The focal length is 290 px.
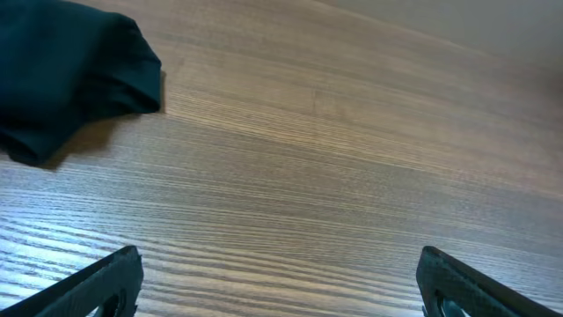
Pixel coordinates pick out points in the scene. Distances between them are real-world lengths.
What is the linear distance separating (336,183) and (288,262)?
9.5 cm

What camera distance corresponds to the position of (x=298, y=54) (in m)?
0.407

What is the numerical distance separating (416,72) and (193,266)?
1.458 ft

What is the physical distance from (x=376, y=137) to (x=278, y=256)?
7.61 inches

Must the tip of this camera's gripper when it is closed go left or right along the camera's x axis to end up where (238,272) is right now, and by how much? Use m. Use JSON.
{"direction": "left", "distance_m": 0.030}

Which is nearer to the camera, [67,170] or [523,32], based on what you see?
[67,170]

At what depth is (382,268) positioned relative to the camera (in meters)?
0.236

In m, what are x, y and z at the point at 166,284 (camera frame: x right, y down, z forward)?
(-0.076, 0.083, 0.188)

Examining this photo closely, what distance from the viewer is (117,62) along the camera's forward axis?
25.2 cm

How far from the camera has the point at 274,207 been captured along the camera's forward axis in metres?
0.245

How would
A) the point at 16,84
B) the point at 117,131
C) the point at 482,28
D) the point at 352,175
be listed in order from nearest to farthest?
1. the point at 16,84
2. the point at 117,131
3. the point at 352,175
4. the point at 482,28

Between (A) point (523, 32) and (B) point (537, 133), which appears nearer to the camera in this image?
(B) point (537, 133)

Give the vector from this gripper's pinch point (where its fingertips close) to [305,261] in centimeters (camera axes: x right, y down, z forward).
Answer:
(2.0, 4.6, 12.8)

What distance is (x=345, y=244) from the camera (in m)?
0.241

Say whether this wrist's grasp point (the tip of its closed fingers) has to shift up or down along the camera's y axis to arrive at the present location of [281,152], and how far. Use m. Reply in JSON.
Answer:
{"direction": "up", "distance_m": 0.040}

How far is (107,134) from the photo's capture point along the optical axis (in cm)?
24.6

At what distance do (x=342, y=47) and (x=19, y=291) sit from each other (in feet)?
1.506

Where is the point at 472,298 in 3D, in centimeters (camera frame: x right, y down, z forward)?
(4.6, 3.4, 6.9)

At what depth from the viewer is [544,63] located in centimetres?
62.3

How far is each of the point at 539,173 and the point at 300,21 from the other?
41.1 cm

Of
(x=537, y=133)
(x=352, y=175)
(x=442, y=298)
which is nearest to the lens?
(x=442, y=298)

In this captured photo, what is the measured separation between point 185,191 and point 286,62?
23.6 centimetres

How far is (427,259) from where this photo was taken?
8.9cm

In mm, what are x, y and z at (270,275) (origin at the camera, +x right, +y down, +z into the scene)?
(-8, 85, 210)

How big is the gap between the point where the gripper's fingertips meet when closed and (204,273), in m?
0.125

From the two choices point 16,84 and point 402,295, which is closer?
point 16,84

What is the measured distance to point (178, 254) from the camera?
20.2 centimetres
